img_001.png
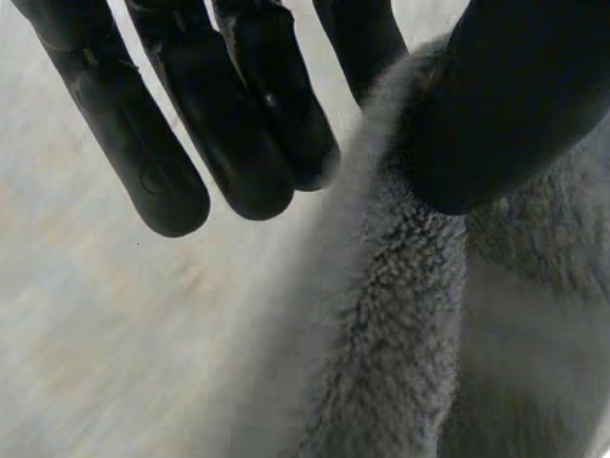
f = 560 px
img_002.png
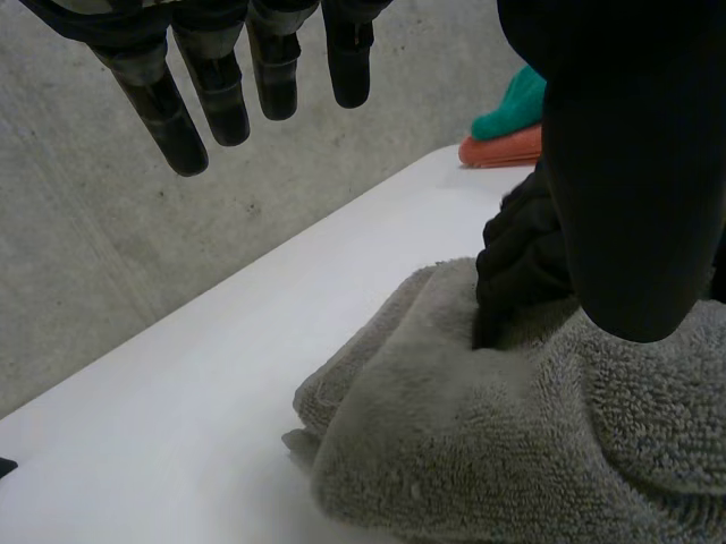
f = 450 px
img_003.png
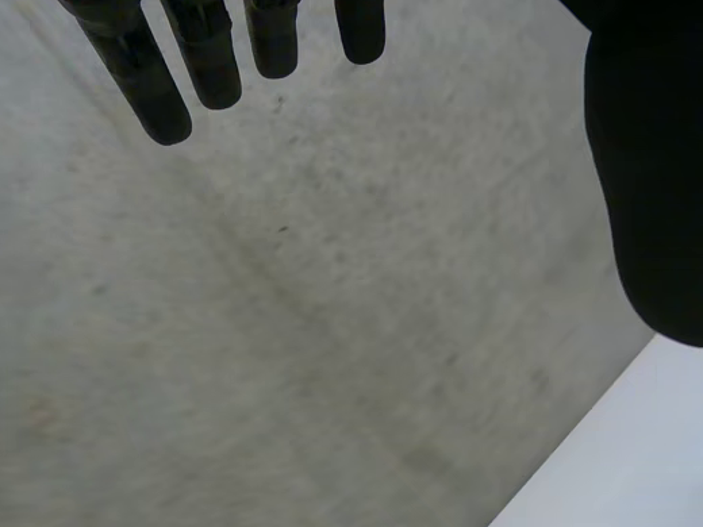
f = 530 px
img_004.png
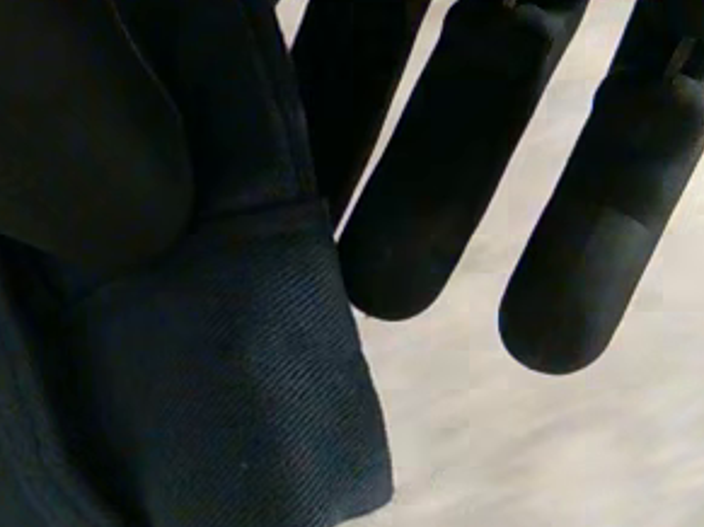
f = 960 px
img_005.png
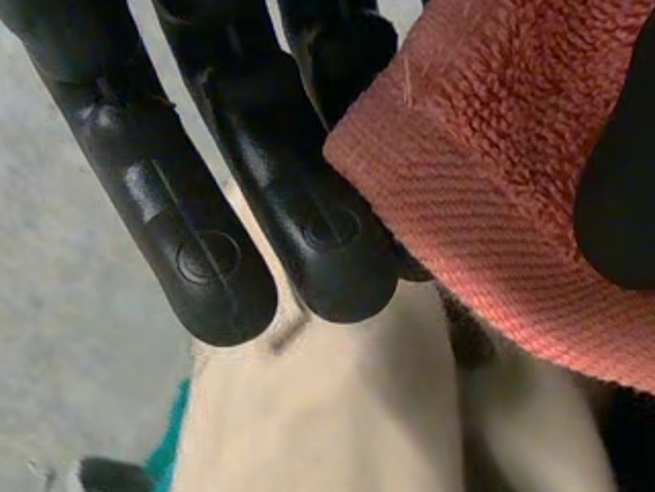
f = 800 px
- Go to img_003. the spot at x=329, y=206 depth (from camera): 687 millimeters
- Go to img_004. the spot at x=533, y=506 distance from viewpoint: 602 millimeters
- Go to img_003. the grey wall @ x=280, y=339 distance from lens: 626 millimeters
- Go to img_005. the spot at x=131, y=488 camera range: 432 millimeters
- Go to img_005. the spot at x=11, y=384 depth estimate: 579 millimeters
